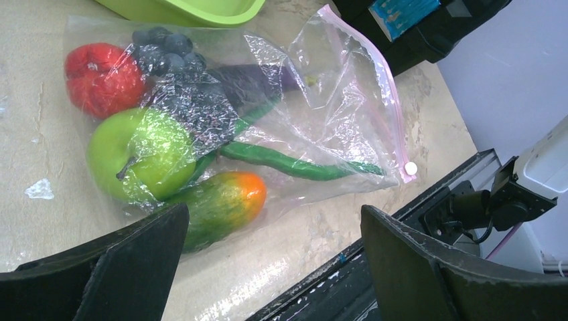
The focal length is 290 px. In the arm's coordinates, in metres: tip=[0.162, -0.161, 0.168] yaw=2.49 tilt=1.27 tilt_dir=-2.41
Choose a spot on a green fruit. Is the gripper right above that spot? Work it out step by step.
Green fruit: pixel (140, 158)
Going straight down, the gripper lands at: (210, 233)
Error right in the picture ≈ -0.062 m
Error up in the picture ≈ 0.046 m
Picture right, in the arm's axes = (cos(yaw), sin(yaw)) = (cos(2.49), sin(2.49)) = (-0.795, 0.606)
Picture up, in the arm's axes = (-sin(yaw), cos(yaw)) = (-0.606, -0.795)
Move = error right · picture right + error up · picture up = -0.062 · (-0.795, 0.606) + 0.046 · (-0.606, -0.795) = (0.021, -0.074) m
New position = tip + move = (0.162, -0.161) + (0.021, -0.074) = (0.183, -0.235) m
Length of the move = √(0.021² + (-0.074)²) = 0.077 m
Lined up (within 0.02 m)? 0.077 ≥ 0.02, so no
